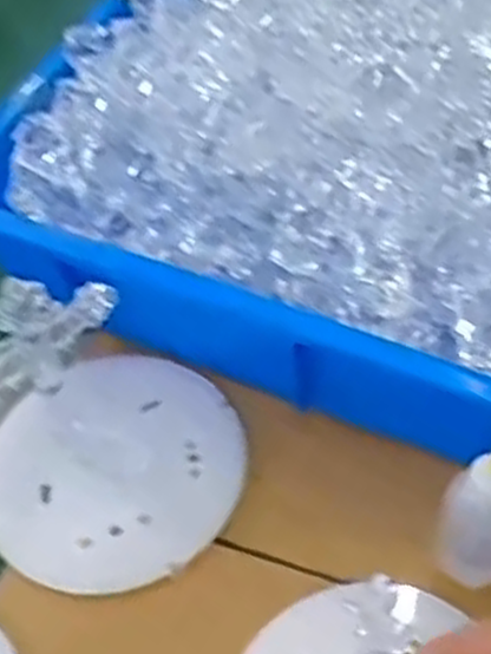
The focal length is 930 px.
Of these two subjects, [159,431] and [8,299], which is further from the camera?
[159,431]

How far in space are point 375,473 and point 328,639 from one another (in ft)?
0.321

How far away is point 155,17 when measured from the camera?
0.517 meters

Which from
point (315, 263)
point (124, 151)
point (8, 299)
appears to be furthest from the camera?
point (124, 151)

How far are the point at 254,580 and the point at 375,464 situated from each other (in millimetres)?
88

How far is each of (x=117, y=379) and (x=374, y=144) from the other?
0.185 m

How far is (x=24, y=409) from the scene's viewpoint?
0.494 metres

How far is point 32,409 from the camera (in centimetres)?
49.3

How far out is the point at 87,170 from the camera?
19.31 inches

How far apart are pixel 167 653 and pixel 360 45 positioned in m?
0.301

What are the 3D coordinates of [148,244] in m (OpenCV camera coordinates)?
(-0.047, -0.041, 0.468)

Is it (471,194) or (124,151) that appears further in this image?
(124,151)

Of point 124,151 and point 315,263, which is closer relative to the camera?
point 315,263

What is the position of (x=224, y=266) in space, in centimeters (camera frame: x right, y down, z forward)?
(-0.9, -3.0, 45.8)

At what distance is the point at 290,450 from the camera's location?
1.609 ft

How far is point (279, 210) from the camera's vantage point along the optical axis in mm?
460

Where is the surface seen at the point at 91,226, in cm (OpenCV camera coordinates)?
(-7.6, -5.0, 47.6)

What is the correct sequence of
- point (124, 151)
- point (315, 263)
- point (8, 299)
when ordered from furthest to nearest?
point (124, 151) → point (315, 263) → point (8, 299)

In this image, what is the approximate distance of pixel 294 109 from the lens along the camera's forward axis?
1.489ft

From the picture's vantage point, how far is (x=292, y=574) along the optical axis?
0.441 m

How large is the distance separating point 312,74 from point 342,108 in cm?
2.7

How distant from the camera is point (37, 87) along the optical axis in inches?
21.08

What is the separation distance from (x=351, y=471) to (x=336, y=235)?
0.418ft
